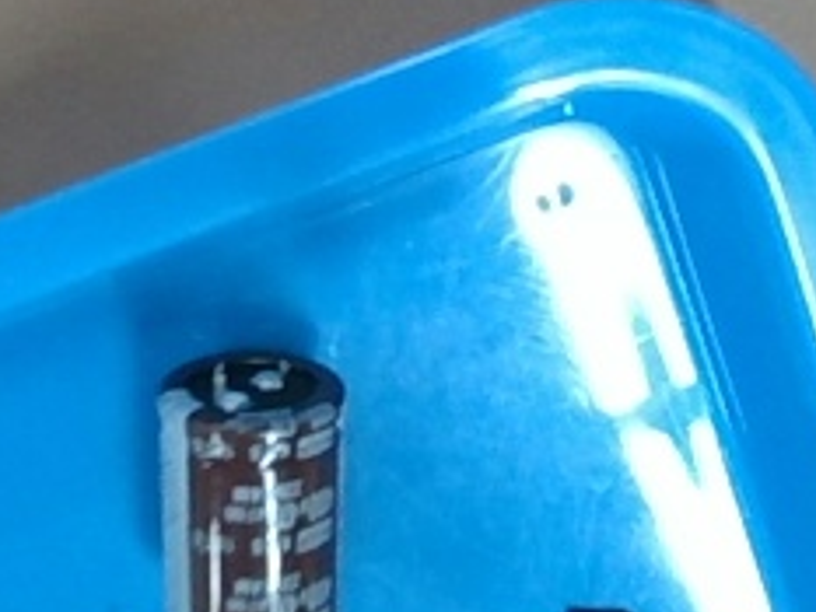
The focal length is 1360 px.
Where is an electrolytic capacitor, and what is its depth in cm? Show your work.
Pixel: (246, 519)
Endpoints: (162, 515), (341, 515)
Size in pixels = 341 - 162 = 179 px
Real size ≈ 2.8 cm
Depth = focal length * real size / size in pixels = 1360 * 2.8 / 179 = 21.3 cm
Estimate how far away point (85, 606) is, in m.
0.246
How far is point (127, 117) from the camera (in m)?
0.225
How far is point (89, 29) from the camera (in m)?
0.221
